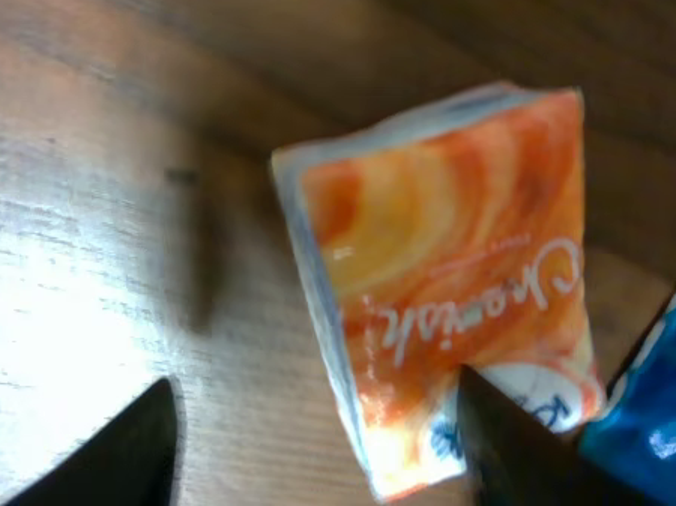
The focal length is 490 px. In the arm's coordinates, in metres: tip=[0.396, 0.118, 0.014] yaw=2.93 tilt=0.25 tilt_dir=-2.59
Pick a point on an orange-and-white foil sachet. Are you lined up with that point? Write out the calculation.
Orange-and-white foil sachet: pixel (443, 268)
Going straight down, the gripper lands at: (286, 358)
Error right in the image ≈ 0.024 m
Error up in the image ≈ 0.030 m
Image right, in the arm's axes = (cos(yaw), sin(yaw)) = (cos(2.93), sin(2.93)) = (-0.978, 0.210)
Image up, in the arm's axes = (-sin(yaw), cos(yaw)) = (-0.210, -0.978)
Move = error right × image right + error up × image up = 0.024 × (-0.978, 0.210) + 0.030 × (-0.210, -0.978) = (-0.030, -0.024) m
Target = tip + move = (0.396, 0.118) + (-0.030, -0.024) = (0.366, 0.094) m
Length of the move = √((-0.030)² + (-0.024)²) = 0.038 m
Lined up (within 0.02 m)? 0.038 ≥ 0.02, so no
